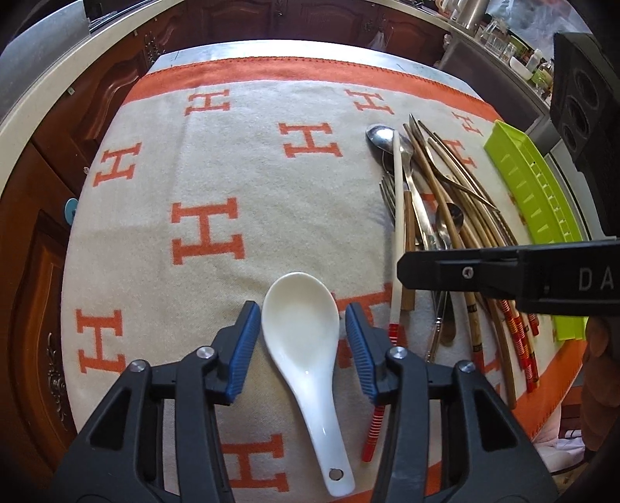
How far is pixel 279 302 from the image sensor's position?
12.3 centimetres

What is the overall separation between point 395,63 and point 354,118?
0.872 ft

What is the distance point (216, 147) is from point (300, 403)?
0.187 meters

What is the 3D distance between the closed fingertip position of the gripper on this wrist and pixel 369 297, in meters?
0.041

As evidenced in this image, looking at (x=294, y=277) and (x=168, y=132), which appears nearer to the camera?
(x=294, y=277)

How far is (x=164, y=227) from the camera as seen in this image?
0.138 metres

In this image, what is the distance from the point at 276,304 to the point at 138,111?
0.819 ft

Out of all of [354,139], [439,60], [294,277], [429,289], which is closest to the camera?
[429,289]

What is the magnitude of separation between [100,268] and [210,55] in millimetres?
329

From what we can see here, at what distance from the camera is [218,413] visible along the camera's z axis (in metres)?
0.100

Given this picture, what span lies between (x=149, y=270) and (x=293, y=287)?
9.1cm

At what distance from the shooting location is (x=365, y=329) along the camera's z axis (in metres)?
0.095

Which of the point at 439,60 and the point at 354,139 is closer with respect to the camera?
the point at 354,139

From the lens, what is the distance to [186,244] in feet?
0.447

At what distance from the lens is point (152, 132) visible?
0.564ft

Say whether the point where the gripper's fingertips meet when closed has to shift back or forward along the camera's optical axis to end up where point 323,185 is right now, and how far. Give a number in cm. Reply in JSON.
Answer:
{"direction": "forward", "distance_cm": 3.7}

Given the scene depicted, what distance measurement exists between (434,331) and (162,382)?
0.152 metres

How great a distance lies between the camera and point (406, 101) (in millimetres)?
245

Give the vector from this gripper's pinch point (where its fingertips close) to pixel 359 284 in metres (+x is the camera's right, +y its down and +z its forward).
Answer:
(0.034, -0.009, 0.011)

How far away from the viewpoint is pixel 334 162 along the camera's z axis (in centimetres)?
17.8

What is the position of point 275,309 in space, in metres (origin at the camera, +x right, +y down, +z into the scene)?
(-0.015, 0.035, 0.122)

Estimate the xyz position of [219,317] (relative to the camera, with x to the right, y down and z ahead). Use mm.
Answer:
(-47, 41, 122)

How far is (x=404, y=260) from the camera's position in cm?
11.0

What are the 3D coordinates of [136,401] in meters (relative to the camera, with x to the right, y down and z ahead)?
(-0.051, 0.048, 0.047)

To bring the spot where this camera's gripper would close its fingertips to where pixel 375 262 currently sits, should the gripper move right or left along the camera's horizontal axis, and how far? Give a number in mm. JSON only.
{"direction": "right", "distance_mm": 46}

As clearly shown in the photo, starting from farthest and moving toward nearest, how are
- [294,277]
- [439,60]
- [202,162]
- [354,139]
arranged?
[439,60] → [354,139] → [202,162] → [294,277]

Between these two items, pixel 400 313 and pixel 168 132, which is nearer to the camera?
pixel 400 313
